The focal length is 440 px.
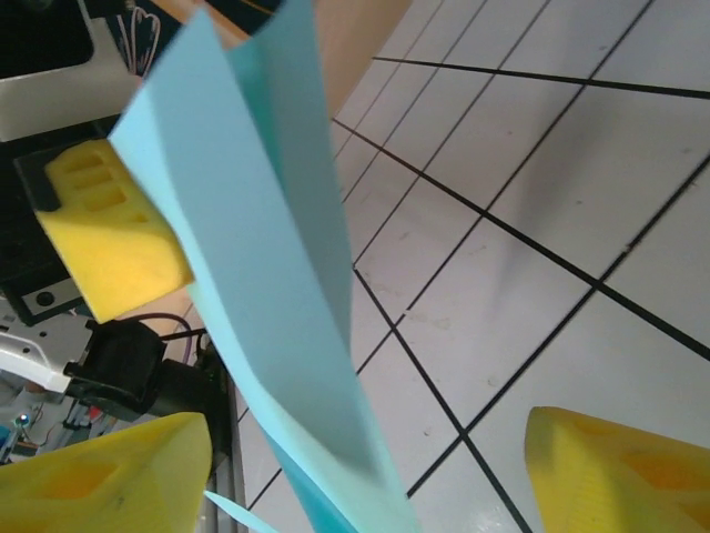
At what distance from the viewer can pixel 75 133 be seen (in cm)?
15.4

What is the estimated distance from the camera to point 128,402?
1.396 ft

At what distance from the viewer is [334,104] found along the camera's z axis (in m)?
0.65

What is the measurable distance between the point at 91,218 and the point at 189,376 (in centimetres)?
40.1

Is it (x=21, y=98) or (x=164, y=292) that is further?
(x=21, y=98)

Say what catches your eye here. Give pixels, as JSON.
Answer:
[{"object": "folded paper plane", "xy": [277, 278]}]

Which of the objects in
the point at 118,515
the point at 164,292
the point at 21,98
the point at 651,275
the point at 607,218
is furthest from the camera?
the point at 607,218

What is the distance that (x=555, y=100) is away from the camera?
0.932ft

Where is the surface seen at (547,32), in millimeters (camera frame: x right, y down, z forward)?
(143, -176, 321)

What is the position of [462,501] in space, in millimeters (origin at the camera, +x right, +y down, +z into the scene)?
(52, 111, 210)

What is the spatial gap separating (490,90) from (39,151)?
315 millimetres

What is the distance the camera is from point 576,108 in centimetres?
26.6

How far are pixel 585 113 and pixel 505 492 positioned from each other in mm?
214

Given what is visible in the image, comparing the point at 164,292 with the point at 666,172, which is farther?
the point at 666,172

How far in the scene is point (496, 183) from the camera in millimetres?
294

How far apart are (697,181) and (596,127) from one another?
0.237 feet

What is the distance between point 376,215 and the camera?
40.1 cm

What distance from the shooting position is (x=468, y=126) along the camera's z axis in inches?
13.74
